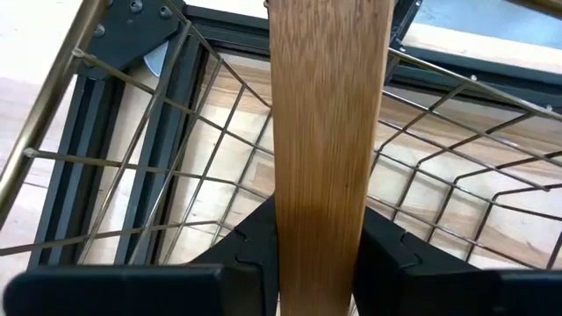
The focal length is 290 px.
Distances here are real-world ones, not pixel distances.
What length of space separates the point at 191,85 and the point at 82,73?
0.079 m

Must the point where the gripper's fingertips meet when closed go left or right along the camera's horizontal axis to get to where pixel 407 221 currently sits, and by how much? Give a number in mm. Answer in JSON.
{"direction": "right", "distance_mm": 74}

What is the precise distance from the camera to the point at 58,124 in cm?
20.6

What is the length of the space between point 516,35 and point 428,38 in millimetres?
60

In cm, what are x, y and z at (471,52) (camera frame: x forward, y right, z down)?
(19.5, 13.0, -7.5)

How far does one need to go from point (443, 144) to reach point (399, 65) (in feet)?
0.202

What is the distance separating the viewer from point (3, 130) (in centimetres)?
21.0

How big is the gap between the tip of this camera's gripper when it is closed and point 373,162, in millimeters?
101

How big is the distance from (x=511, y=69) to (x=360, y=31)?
0.193 meters

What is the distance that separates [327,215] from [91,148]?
0.197m

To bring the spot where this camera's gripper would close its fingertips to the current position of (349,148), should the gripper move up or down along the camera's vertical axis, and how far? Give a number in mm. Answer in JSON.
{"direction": "up", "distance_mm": 22}

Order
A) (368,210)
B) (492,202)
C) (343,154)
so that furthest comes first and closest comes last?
(492,202), (368,210), (343,154)

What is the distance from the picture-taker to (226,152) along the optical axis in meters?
0.202

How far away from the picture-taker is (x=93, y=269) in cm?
3.6

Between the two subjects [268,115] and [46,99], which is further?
[268,115]

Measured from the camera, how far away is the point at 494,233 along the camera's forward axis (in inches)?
7.40

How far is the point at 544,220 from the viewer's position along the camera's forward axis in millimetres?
187

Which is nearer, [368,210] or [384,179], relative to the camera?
[368,210]

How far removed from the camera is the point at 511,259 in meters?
0.186

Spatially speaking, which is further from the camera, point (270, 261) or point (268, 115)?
point (268, 115)

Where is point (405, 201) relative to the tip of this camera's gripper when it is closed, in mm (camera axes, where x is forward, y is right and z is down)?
(83, 73, 9)

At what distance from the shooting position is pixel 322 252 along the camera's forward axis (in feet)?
0.250

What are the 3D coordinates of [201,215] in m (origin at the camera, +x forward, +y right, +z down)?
(0.200, -0.058, 0.039)

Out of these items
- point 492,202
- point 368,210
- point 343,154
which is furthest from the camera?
point 492,202

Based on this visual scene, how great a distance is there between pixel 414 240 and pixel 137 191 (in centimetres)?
18.3

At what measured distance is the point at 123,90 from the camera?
20.9 centimetres

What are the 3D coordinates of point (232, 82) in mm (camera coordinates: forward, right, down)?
(206, -37, -56)
